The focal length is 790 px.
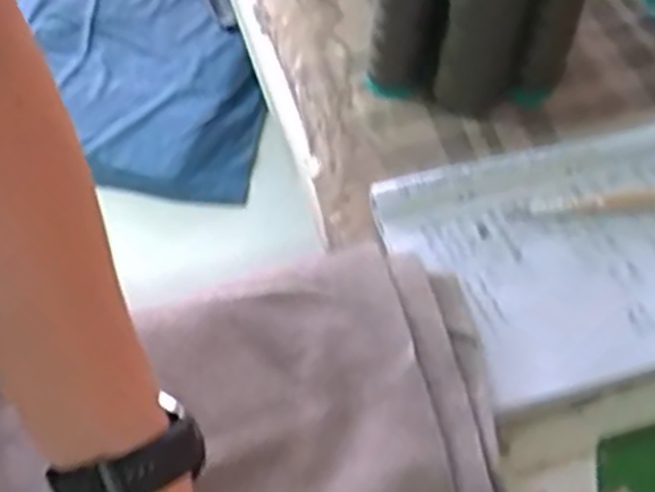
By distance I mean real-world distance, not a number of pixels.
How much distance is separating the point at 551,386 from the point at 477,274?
0.08 meters

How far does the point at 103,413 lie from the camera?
0.32 metres

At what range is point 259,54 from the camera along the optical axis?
623mm

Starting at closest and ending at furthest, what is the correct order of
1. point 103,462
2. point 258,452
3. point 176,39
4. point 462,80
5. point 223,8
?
point 103,462 < point 258,452 < point 462,80 < point 223,8 < point 176,39

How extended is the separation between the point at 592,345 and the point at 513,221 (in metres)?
0.09

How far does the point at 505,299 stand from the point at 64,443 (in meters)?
0.28

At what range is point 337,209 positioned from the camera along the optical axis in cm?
53.3

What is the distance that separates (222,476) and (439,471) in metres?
0.11

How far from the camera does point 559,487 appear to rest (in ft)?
1.40

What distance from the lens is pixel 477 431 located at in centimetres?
41.8

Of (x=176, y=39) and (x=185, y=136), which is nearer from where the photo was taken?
(x=185, y=136)

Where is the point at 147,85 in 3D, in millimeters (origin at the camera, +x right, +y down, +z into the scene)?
(-223, -199, 970)

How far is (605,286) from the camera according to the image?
49.5 centimetres

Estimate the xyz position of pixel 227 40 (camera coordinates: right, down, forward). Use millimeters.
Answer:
(-127, -260, 995)

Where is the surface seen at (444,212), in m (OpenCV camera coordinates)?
(0.074, -0.022, 0.510)

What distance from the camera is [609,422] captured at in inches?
17.68

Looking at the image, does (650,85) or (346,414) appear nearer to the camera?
(346,414)

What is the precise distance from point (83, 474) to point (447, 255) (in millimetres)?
258

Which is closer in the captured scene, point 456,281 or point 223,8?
point 456,281

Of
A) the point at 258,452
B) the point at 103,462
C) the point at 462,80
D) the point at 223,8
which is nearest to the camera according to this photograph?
the point at 103,462

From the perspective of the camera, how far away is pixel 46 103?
0.31m

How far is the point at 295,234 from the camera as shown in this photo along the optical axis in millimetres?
946

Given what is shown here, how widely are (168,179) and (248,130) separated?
11.2 centimetres
